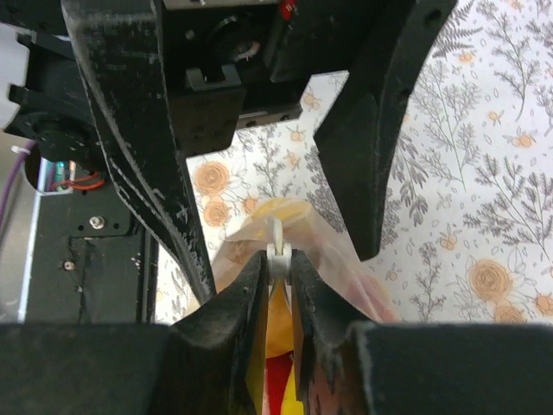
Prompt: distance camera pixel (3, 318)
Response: 15.4 inches

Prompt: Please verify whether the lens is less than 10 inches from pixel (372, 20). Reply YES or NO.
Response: YES

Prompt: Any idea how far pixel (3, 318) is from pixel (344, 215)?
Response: 15.5 inches

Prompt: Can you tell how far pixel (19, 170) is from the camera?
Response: 17.2 inches

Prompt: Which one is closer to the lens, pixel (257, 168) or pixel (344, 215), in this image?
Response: pixel (344, 215)

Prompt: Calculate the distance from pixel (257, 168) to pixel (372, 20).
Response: 10.9 inches

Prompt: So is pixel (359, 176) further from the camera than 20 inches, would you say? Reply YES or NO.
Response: NO

